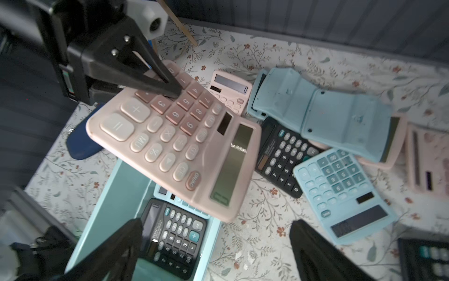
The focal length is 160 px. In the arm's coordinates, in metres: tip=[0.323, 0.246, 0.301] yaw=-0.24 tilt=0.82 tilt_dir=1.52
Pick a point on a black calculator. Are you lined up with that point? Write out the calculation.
Black calculator: pixel (173, 231)
Where the gripper would land if lowered vertically: (230, 217)
Gap right in the picture ~ -0.157 m
Gap up in the picture ~ -0.051 m
Picture right, in the arm's axes = (cos(yaw), sin(yaw)) = (cos(-0.24), sin(-0.24)) = (0.971, -0.238)
Picture up, in the arm's axes = (-sin(yaw), cos(yaw)) = (0.238, 0.971)
Move = gap right * picture right + gap up * picture up = -0.157 * (0.971, -0.238) + (-0.051) * (0.238, 0.971) = (-0.165, -0.012) m
Goal = tip + move = (0.323, 0.246) + (-0.165, -0.012) = (0.158, 0.234) m
Distance to move = sqrt((-0.165)**2 + (-0.012)**2) = 0.165 m
Lined up (within 0.02 m)? 0.165 >= 0.02, so no
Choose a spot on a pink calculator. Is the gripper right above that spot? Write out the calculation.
Pink calculator: pixel (184, 141)
Where the gripper would land if lowered vertically: (230, 217)
Gap right in the picture ~ -0.042 m
Gap up in the picture ~ 0.066 m
Picture right, in the arm's axes = (cos(yaw), sin(yaw)) = (cos(-0.24), sin(-0.24)) = (0.971, -0.238)
Picture up, in the arm's axes = (-sin(yaw), cos(yaw)) = (0.238, 0.971)
Move = gap right * picture right + gap up * picture up = -0.042 * (0.971, -0.238) + 0.066 * (0.238, 0.971) = (-0.025, 0.074) m
Goal = tip + move = (0.323, 0.246) + (-0.025, 0.074) = (0.298, 0.320) m
Distance to move = sqrt((-0.025)**2 + 0.074**2) = 0.078 m
Lined up (within 0.02 m)? 0.078 >= 0.02, so no
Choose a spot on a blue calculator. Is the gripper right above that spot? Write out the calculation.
Blue calculator: pixel (353, 213)
Where the gripper would land if lowered vertically: (230, 217)
Gap right in the picture ~ 0.207 m
Gap up in the picture ~ -0.008 m (as if seen from straight overhead; perspective puts the point's pixel above the landing spot)
Picture right, in the arm's axes = (cos(yaw), sin(yaw)) = (cos(-0.24), sin(-0.24)) = (0.971, -0.238)
Picture up, in the arm's axes = (-sin(yaw), cos(yaw)) = (0.238, 0.971)
Move = gap right * picture right + gap up * picture up = 0.207 * (0.971, -0.238) + (-0.008) * (0.238, 0.971) = (0.199, -0.057) m
Goal = tip + move = (0.323, 0.246) + (0.199, -0.057) = (0.522, 0.189) m
Distance to move = sqrt(0.199**2 + (-0.057)**2) = 0.207 m
Lined up (within 0.02 m)? 0.207 >= 0.02, so no
